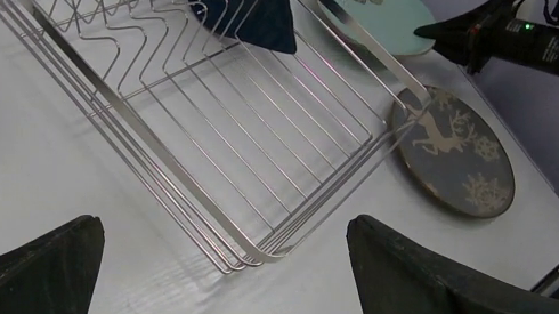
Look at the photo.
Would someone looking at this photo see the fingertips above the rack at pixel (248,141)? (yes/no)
No
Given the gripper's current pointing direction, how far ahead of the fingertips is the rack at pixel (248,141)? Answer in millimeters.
262
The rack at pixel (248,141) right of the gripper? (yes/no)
Yes
